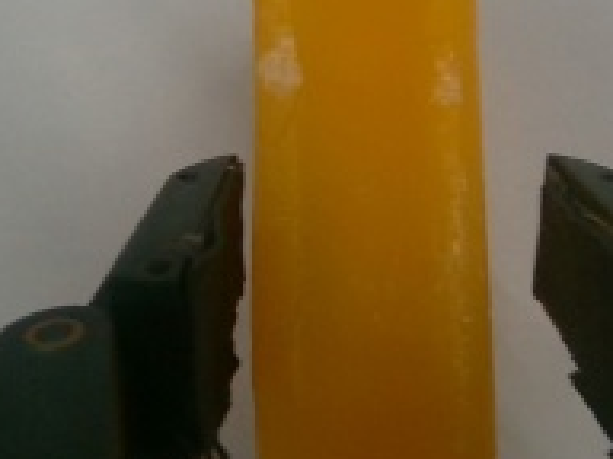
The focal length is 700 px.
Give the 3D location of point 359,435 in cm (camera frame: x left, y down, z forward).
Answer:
(-0.6, 2.4, 8.2)

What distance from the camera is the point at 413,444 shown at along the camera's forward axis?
0.267 feet

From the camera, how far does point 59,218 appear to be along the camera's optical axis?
0.502 ft

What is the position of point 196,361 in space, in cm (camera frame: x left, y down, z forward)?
(1.2, 1.4, 7.6)

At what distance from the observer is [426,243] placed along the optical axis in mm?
82

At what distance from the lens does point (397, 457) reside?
8.1 centimetres

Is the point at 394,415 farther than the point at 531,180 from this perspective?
No

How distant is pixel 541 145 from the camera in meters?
0.15

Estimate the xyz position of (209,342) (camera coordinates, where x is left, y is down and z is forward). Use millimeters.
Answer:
(11, 13, 80)

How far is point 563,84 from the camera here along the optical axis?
148 mm

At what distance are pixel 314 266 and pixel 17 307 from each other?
95 mm

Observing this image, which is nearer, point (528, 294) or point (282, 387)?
point (282, 387)

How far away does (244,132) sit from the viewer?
0.501 feet

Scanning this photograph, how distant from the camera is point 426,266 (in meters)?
0.08

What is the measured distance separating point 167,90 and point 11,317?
5.9cm

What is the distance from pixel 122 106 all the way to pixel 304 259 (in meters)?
0.09

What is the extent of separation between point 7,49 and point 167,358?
110 millimetres

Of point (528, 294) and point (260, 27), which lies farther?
point (528, 294)

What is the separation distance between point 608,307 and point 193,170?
5.7cm

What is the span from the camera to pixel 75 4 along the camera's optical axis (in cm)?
15.5

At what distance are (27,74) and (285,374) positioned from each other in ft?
0.35
